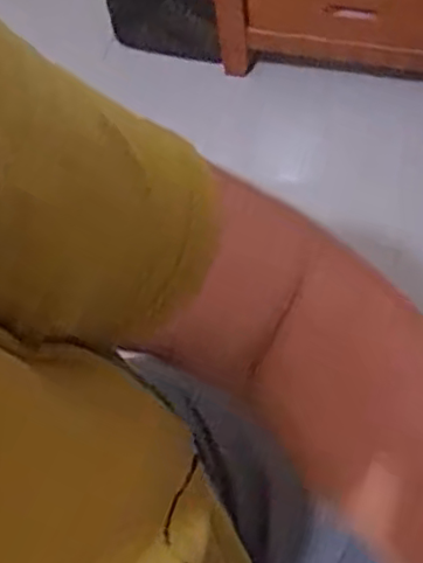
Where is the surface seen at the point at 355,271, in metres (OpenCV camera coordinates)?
(0.063, -0.004, 0.305)

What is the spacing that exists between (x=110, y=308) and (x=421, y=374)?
119mm

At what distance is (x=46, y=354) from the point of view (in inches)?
9.84

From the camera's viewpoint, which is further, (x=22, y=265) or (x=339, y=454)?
(x=339, y=454)

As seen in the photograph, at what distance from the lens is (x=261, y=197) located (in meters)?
0.311

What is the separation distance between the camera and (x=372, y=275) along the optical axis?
305mm

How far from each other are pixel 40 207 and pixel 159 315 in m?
0.067

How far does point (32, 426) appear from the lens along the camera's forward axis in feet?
0.736

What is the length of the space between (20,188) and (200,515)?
154 millimetres

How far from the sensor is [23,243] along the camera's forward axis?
0.735 feet

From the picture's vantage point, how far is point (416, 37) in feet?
3.695

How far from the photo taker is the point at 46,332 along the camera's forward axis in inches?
9.70

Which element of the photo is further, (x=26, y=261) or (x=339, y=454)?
(x=339, y=454)

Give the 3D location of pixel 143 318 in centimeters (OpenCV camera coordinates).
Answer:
(-2.4, 1.3, 26.6)

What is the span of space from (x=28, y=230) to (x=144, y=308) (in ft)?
0.190

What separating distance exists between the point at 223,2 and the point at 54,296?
108.7 centimetres

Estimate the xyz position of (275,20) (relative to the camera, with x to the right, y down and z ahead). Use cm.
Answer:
(11.1, -46.0, 120.2)

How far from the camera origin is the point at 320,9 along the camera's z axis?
1155mm

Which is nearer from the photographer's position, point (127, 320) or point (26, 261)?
point (26, 261)

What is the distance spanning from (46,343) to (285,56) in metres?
1.131

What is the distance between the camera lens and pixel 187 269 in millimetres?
264
